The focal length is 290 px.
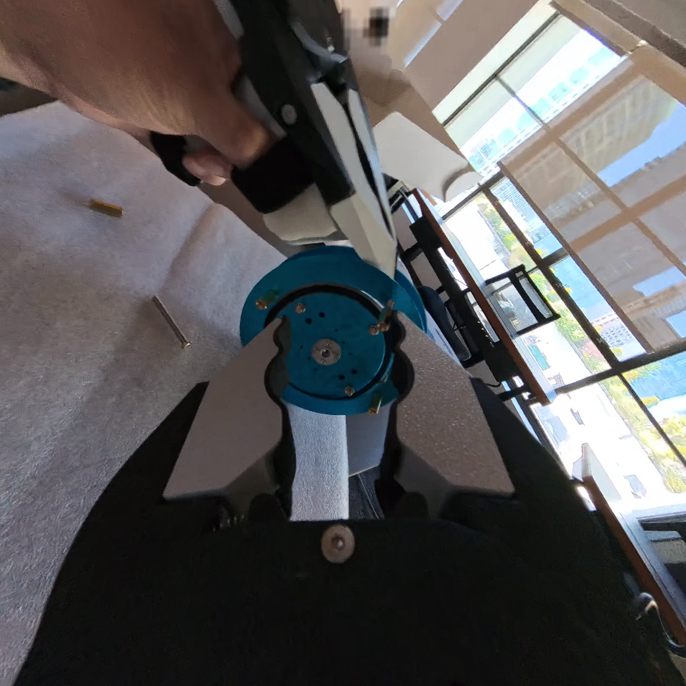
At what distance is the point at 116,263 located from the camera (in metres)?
0.172

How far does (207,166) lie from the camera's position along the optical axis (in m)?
0.150

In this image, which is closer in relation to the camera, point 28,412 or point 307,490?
point 28,412

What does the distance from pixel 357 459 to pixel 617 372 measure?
3.435 m

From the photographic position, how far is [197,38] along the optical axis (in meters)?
0.105

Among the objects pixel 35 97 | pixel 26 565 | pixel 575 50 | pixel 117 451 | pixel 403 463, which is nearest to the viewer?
pixel 403 463

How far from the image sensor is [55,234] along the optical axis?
155 mm

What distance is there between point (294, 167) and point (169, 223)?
145 mm

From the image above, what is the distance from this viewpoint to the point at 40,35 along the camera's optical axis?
0.334 feet

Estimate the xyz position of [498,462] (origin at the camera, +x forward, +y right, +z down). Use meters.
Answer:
(0.068, 0.037, 0.028)

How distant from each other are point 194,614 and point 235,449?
32mm

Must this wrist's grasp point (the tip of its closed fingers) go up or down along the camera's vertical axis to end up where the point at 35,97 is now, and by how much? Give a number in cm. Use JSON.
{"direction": "up", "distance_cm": 15.1}

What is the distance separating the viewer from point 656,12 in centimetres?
244.8

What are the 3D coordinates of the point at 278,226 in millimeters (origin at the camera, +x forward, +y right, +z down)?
(157, -35, -64)

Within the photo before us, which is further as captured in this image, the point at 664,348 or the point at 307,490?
the point at 664,348

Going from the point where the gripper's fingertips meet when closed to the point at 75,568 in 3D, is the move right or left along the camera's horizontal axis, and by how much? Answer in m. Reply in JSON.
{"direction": "left", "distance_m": 0.045}

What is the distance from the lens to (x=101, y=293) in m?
0.157

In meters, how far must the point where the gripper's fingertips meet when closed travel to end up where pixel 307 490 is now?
0.120

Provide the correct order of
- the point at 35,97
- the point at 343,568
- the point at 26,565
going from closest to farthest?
the point at 343,568
the point at 26,565
the point at 35,97

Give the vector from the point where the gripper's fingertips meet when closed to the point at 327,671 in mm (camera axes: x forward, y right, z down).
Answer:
(-115, 0, 56)

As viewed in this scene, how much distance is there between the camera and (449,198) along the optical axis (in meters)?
0.604

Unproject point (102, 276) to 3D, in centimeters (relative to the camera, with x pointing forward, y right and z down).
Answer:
(16.2, -13.6, -3.8)

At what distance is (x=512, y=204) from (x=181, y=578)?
4.144 meters

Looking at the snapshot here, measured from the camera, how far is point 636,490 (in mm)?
2542

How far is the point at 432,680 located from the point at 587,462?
59.50 inches

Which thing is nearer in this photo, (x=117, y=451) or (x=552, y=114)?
(x=117, y=451)

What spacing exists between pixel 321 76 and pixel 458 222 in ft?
13.542
